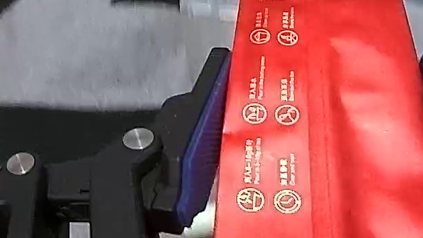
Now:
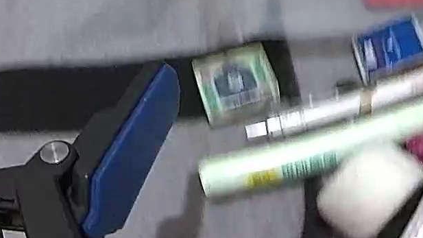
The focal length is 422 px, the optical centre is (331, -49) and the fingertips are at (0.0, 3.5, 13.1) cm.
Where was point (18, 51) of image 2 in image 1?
[15, 90]
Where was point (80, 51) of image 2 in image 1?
[74, 95]
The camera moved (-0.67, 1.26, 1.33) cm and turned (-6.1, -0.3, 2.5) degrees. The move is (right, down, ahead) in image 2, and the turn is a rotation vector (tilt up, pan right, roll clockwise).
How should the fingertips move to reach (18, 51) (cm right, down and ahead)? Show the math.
Match in image 1: (15, 90)
Lens distortion: too large to triangulate
Depth by eye ≈ 17.2 cm
Right of the camera ≈ -16.4 cm
Down from the camera ≈ 5.3 cm
Offset = (right, down, depth) − fingertips = (-16.4, 5.3, 17.2) − (0.0, 3.5, 13.1) = (-16.4, 1.8, 4.1) cm
Between the fingers? no
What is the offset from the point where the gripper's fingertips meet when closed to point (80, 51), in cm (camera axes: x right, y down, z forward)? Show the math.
Match in image 1: (74, 95)
Lens distortion: too large to triangulate
Depth by eye ≈ 18.2 cm
Right of the camera ≈ -12.7 cm
Down from the camera ≈ 5.1 cm
Offset = (right, down, depth) − fingertips = (-12.7, 5.1, 18.2) − (0.0, 3.5, 13.1) = (-12.7, 1.6, 5.1) cm
Between the fingers? no
